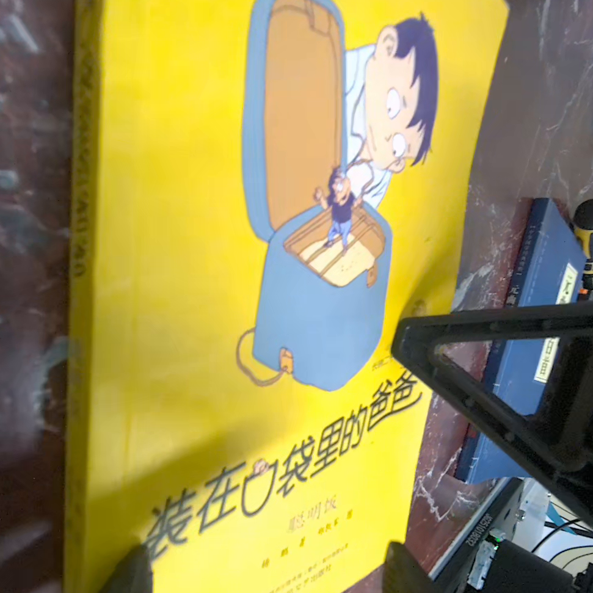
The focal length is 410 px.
Lining up with the bright yellow cartoon-cover paperback at (189, 281) — what's the left/right and up/down move for the gripper, in inches? Roughly is fine. Number only. Count right and up as positive.

-1, 2

Suppose you drive the end effector forward by 0.6 inches. Would you still come up short of the bright yellow cartoon-cover paperback at (189, 281)?

Yes

